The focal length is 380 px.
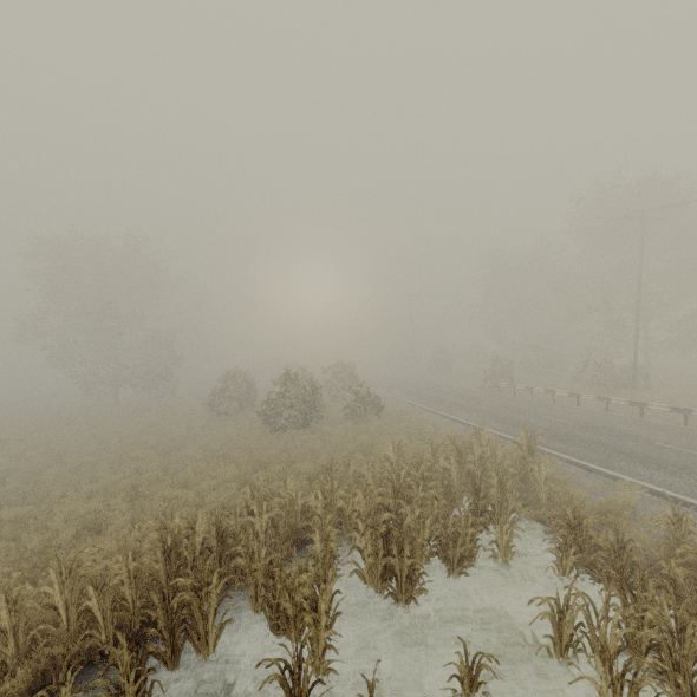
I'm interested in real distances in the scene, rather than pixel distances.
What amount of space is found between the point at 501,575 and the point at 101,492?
13683 millimetres

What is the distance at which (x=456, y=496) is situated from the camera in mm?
11044

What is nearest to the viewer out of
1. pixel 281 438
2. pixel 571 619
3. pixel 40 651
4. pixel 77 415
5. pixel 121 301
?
pixel 571 619

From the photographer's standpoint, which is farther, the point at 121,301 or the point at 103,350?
the point at 121,301

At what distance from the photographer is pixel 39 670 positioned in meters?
6.14

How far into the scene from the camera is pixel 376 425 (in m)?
21.4

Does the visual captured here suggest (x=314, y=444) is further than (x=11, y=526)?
Yes

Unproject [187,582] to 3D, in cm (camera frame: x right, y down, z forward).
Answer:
(-268, 392, 624)

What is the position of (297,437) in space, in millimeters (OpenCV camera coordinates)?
(-2637, 4670, 19486)

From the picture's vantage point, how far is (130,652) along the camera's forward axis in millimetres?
5391

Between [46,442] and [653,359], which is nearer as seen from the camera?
[46,442]

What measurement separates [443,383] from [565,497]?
28.1 meters

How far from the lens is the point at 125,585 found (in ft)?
23.2

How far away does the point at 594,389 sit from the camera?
88.6 feet

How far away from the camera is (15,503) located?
525 inches

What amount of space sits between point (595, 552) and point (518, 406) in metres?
16.4

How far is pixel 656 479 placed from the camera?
11.1m

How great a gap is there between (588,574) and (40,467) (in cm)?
2152

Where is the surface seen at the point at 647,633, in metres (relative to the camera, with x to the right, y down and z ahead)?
(4.56, 4.36, 5.50)

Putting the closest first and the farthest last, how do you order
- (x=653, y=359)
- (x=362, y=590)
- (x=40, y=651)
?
1. (x=40, y=651)
2. (x=362, y=590)
3. (x=653, y=359)
